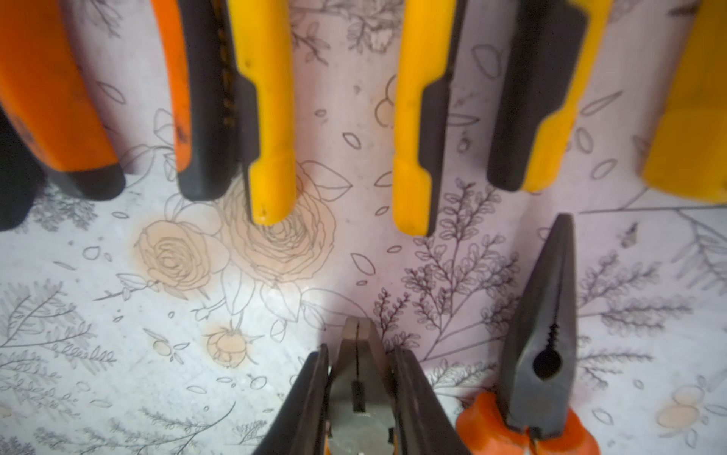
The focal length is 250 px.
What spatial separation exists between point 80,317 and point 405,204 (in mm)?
142

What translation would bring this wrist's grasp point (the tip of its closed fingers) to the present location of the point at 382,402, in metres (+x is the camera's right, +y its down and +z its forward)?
(0.007, -0.001, -0.019)

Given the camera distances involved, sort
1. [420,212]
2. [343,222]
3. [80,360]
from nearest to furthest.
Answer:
1. [420,212]
2. [343,222]
3. [80,360]

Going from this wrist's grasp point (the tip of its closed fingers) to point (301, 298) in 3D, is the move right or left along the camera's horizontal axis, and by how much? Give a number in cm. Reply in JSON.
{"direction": "left", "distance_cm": 2.1}

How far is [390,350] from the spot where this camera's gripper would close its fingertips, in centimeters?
1.3

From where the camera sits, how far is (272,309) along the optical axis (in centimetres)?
9.5

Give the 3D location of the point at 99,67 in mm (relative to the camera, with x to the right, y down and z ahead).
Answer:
(-72, -41, 71)

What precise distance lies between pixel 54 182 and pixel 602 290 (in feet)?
0.536

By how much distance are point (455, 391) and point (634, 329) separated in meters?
0.064

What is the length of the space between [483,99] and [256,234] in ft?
0.252

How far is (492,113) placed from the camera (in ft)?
0.221

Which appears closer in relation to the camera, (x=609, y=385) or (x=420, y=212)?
(x=420, y=212)

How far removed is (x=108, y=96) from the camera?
74 millimetres

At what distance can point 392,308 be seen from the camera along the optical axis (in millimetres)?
91

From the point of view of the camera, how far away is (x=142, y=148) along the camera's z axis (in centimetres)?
7.9

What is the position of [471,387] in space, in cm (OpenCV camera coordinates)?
(4.4, 6.0, 9.9)

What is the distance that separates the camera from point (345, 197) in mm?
78

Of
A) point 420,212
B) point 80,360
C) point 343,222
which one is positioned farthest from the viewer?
point 80,360

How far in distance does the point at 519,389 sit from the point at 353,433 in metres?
0.054

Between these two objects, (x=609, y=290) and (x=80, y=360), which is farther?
(x=80, y=360)

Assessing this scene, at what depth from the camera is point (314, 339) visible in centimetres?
9.9

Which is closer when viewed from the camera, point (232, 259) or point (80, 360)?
point (232, 259)

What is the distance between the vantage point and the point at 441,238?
0.081 meters

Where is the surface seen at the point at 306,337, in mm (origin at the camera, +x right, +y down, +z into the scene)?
(-20, 41, 99)

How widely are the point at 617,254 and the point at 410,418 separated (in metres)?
0.077

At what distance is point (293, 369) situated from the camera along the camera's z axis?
0.345 feet

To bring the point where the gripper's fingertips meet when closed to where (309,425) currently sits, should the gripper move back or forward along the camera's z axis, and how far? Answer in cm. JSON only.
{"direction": "back", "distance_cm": 2.8}
